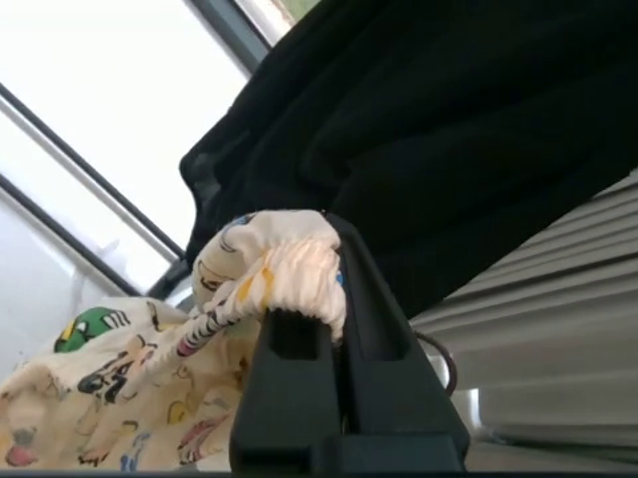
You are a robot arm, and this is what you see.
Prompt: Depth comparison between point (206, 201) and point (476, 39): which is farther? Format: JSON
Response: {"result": "point (206, 201)"}

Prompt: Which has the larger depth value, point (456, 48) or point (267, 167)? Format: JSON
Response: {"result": "point (267, 167)"}

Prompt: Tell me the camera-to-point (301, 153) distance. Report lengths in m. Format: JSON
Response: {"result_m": 0.650}

